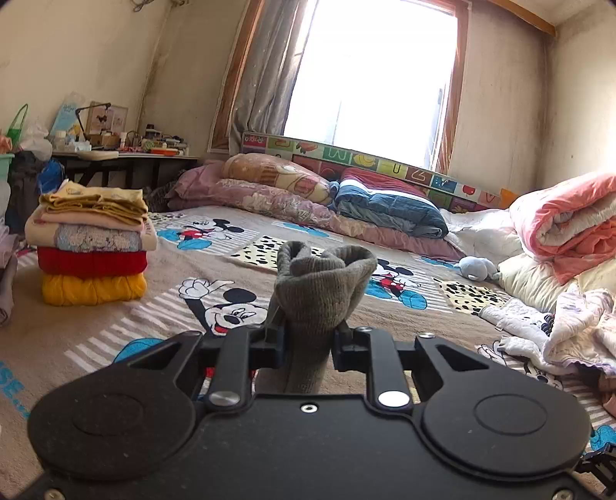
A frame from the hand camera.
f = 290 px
The spot at pixel x=384, y=65 appears at a camera distance of 1.59 m.
Between the spot at pixel x=444, y=361 and the spot at pixel x=239, y=142, the nearer to the camera turns out to be the spot at pixel x=444, y=361.
From the lens, the spot at pixel x=331, y=230 is about 1.26 m away.
In camera coordinates, the spot at pixel x=188, y=181 has a depth of 1.41 m.
The spot at pixel x=444, y=361 lies at a distance from the spot at pixel x=94, y=334 of about 0.41 m.
The camera is separated from the spot at pixel x=94, y=334 by 0.30 m.
In this image, the depth of the spot at pixel x=88, y=331 is roughly 0.30 m.
